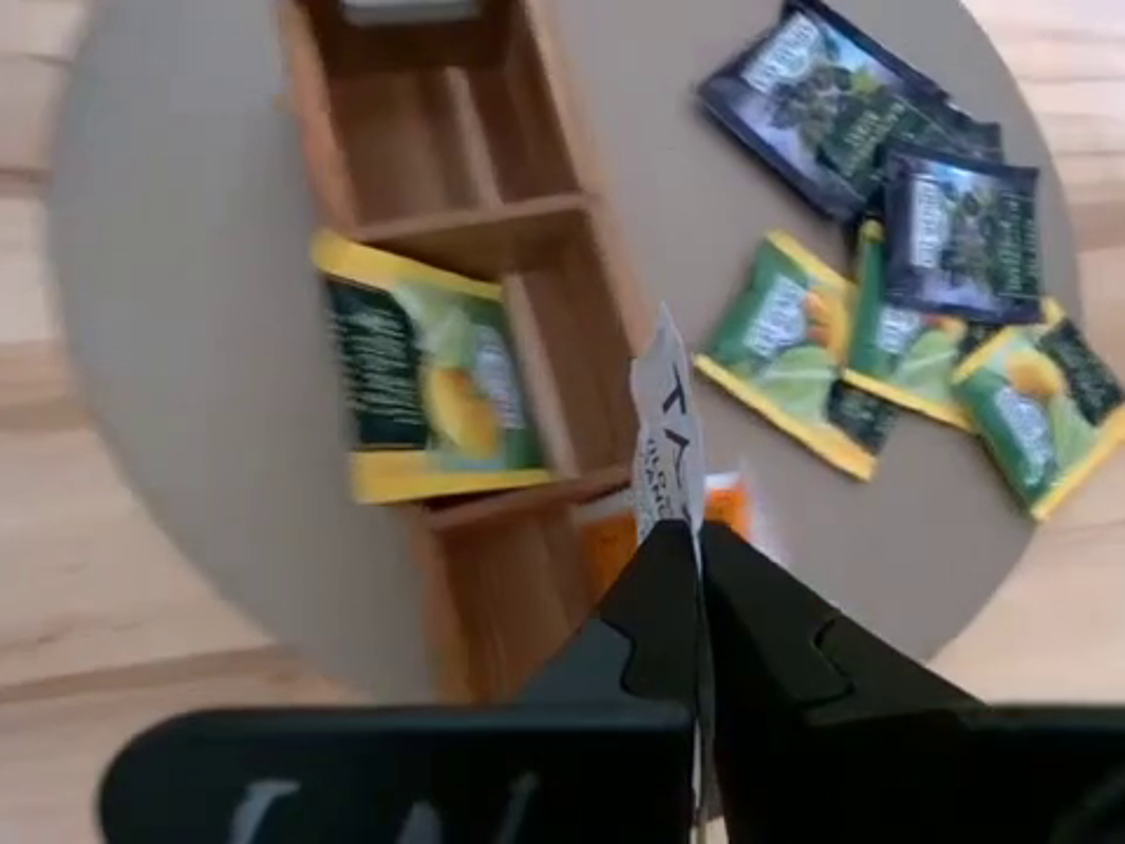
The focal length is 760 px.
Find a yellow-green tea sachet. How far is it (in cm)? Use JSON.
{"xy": [1037, 388], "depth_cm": 29.3}
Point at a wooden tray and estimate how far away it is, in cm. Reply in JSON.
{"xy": [448, 167], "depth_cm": 24.7}
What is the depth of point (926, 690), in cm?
6.0
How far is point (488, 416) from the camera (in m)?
0.207
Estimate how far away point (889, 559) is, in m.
0.267
